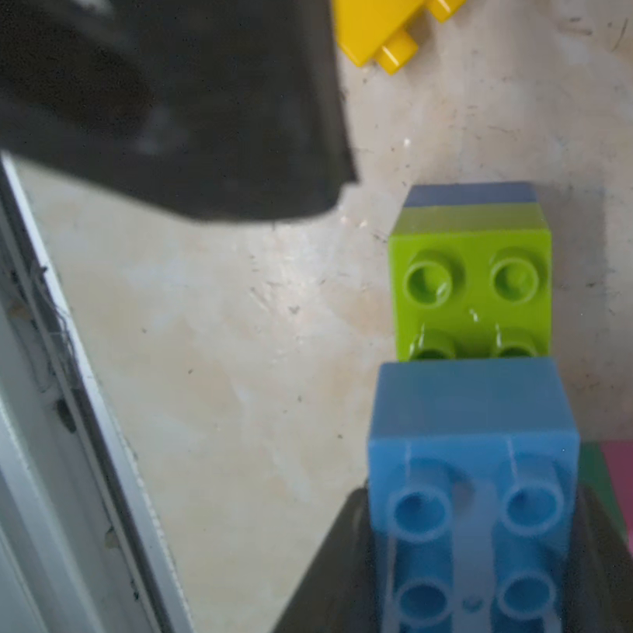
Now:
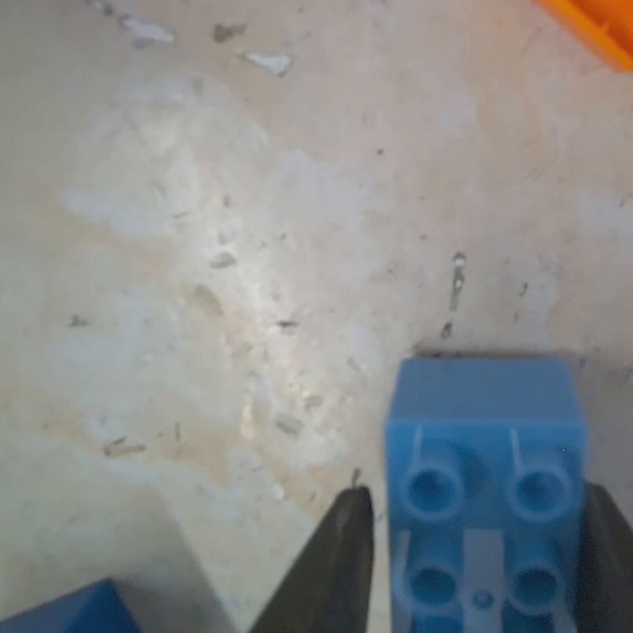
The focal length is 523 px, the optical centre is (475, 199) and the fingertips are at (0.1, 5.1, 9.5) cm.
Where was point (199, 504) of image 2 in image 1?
[612, 100]
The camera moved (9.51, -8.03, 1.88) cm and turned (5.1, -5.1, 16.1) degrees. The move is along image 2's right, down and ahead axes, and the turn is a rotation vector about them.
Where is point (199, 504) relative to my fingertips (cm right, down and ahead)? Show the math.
Same point in image 1: (612, 100)
Lens distortion: small
With the camera's turn undone = (612, 100) rotated by (-5.1, 5.1, -16.1) degrees = (633, 104)
Shift in x = 633 − 199 = 434 px
Pixels from centre = 633 − 475 = 158 px
Depth = (focal length × move right − pixels from centre × move ahead) / shift = (523 × 9.51 − 158 × 1.88) / 434 = (4973.73 − 297.04) / 434 = 4676.69 / 434 = 10.8 cm
Right of the camera ≈ -5.7 cm
Down from the camera ≈ 5.9 cm
Offset = (right, down, depth) − fingertips = (-5.7, 5.9, 10.8) − (0.1, 5.1, 9.5) = (-5.8, 0.8, 1.3) cm
Between the fingers? no
